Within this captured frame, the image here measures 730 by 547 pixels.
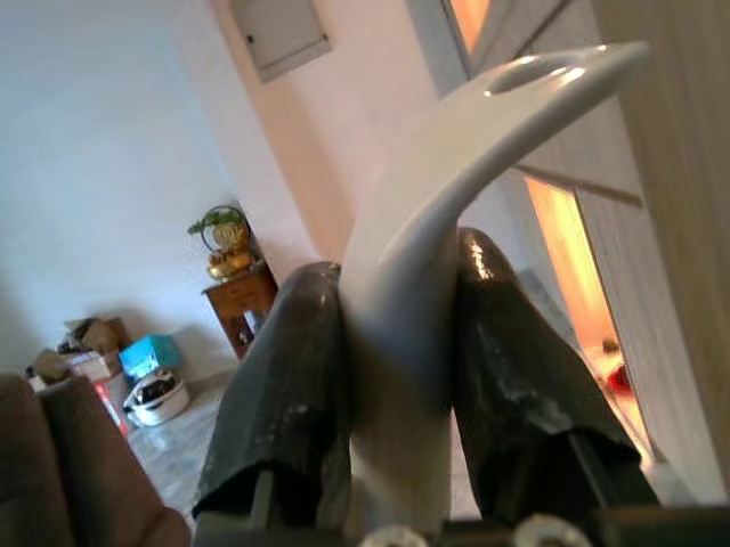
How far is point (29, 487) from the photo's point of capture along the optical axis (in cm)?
81.5

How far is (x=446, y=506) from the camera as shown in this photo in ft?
0.305

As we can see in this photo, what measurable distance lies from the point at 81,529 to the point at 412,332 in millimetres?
1085

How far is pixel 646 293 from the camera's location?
2.662 feet

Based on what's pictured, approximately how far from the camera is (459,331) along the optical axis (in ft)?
0.235

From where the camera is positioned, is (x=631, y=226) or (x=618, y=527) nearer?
(x=618, y=527)

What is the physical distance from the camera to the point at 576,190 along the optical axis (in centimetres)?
104.7

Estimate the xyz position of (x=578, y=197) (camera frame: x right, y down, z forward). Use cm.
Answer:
(48.7, -15.4, 104.4)

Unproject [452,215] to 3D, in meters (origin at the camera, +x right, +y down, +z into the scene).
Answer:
(0.013, -0.007, 0.069)

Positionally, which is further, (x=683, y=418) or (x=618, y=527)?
(x=683, y=418)

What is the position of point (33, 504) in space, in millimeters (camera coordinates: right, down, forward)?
(-585, 423, 814)

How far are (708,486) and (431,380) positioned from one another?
3.568ft

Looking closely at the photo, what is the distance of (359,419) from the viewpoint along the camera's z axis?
0.079 meters

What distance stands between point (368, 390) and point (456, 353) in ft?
0.052

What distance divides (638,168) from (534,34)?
433mm

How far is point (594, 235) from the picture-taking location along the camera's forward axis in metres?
1.022

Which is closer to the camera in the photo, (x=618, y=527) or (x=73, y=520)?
(x=618, y=527)

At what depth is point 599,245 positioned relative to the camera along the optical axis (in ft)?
3.340

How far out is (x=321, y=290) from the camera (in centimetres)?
7.8

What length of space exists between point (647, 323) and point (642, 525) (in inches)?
36.90
